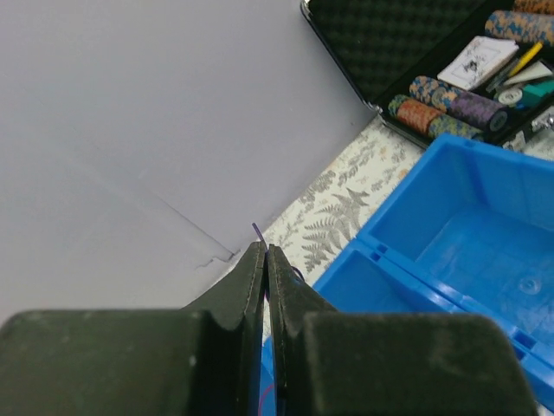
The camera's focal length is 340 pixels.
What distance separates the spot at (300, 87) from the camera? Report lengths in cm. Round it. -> That's 56 cm.
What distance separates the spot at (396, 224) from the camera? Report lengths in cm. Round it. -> That's 38 cm.
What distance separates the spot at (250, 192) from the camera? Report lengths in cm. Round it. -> That's 61 cm.
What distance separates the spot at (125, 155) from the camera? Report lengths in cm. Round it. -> That's 49 cm.
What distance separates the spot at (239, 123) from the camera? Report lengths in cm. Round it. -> That's 54 cm.
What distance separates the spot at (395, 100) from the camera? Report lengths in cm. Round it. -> That's 55 cm.
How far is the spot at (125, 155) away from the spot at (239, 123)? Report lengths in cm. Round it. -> Straight line: 18 cm.
